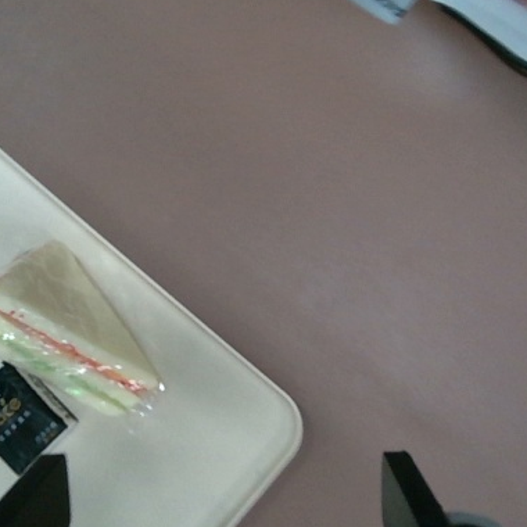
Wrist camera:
the tray at (189, 494) vertical alignment error from the gripper's centerline, hand camera = 15.2cm down.
the tray at (189, 494) left/right of gripper = Left.
